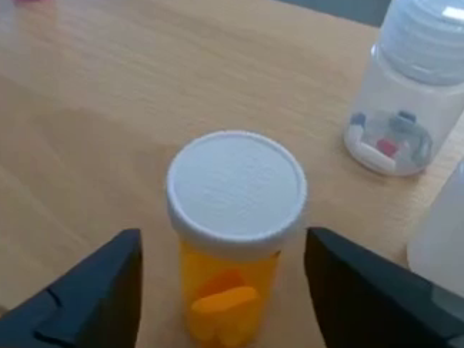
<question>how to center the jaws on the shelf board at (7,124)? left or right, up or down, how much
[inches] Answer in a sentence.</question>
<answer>Along its own axes, the gripper should go toward the shelf board by 3.2 inches left and 0.3 inches up.</answer>
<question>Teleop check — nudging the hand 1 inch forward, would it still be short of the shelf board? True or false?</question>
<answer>True.</answer>
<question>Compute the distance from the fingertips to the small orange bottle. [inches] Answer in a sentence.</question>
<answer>From the end effector fingertips to the small orange bottle it is 1.1 inches.</answer>
